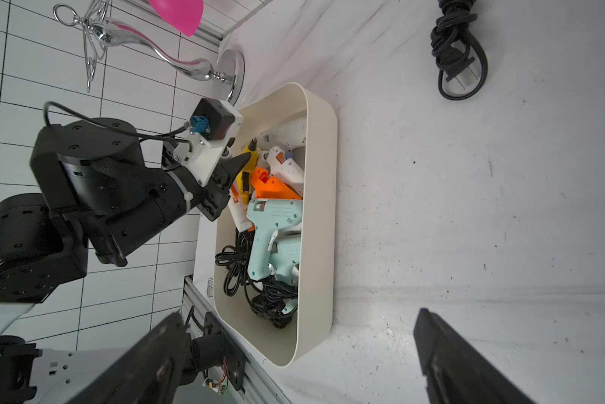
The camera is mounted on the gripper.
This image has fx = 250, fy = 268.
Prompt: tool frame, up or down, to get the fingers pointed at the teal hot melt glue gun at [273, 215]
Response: Move down.

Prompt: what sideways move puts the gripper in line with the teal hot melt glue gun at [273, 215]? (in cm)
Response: 4.4 centimetres left, roughly.

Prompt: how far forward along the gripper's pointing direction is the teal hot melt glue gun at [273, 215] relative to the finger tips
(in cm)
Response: Approximately 22.7 centimetres.

